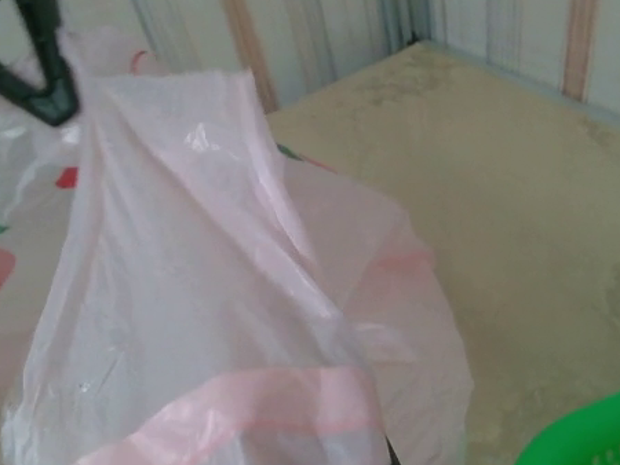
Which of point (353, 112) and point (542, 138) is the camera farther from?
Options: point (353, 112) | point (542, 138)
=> point (353, 112)
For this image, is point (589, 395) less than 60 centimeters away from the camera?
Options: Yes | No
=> Yes
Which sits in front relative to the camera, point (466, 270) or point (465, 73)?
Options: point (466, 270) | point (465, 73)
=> point (466, 270)
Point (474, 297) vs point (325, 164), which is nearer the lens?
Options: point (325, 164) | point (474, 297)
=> point (474, 297)
